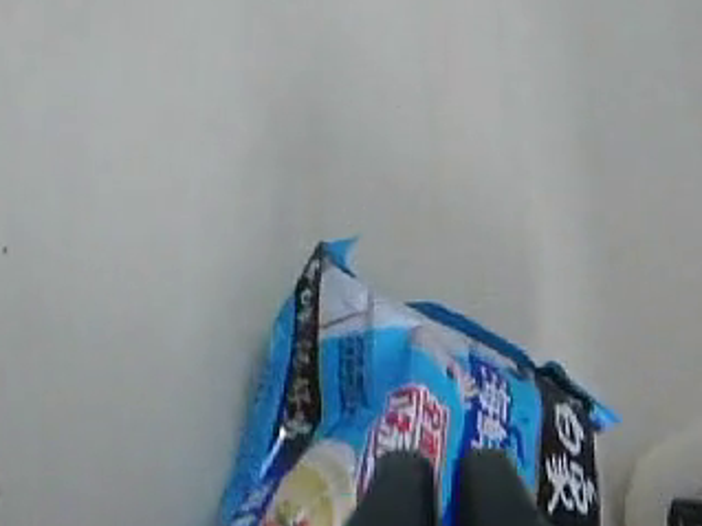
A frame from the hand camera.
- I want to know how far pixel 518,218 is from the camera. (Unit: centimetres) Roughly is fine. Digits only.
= 47
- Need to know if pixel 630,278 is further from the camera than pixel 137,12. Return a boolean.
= true
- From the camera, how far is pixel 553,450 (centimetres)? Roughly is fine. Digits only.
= 37
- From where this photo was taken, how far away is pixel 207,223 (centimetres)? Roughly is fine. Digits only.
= 37
